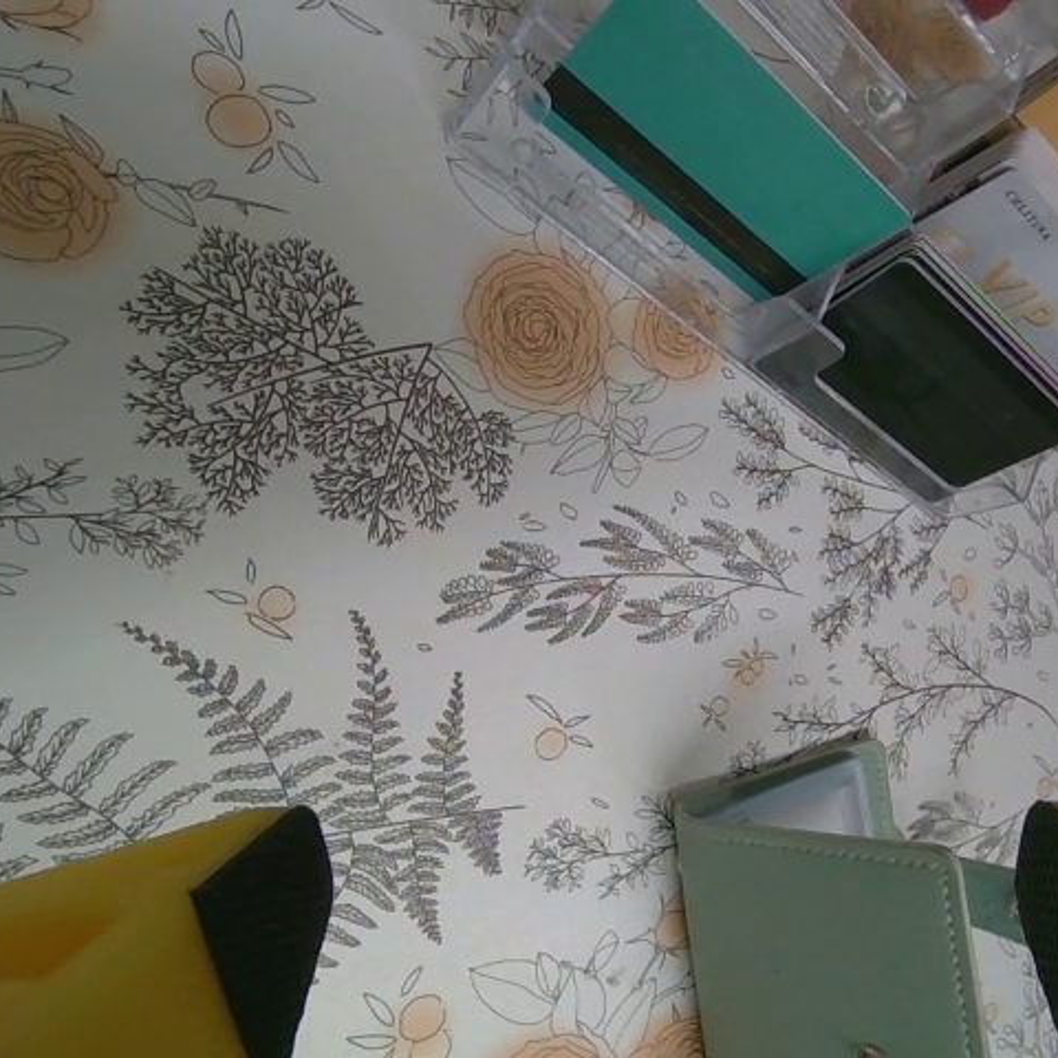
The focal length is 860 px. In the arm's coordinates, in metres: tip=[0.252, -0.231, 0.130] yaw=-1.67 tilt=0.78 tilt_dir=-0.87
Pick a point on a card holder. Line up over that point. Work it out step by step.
Card holder: pixel (832, 937)
Spot straight below the gripper: (373, 722)
Error right in the image ~ 0.087 m
Error up in the image ~ -0.050 m
Image right, in the arm's axes = (cos(yaw), sin(yaw)) = (cos(-1.67), sin(-1.67)) = (-0.099, -0.995)
Image up, in the arm's axes = (-sin(yaw), cos(yaw)) = (0.995, -0.099)
Move = error right * image right + error up * image up = 0.087 * (-0.099, -0.995) + (-0.050) * (0.995, -0.099) = (-0.058, -0.082) m
Target = tip + move = (0.252, -0.231) + (-0.058, -0.082) = (0.194, -0.313) m
Length of the move = sqrt((-0.058)**2 + (-0.082)**2) = 0.100 m
Lined up already (within 0.02 m)? 0.100 >= 0.02, so no
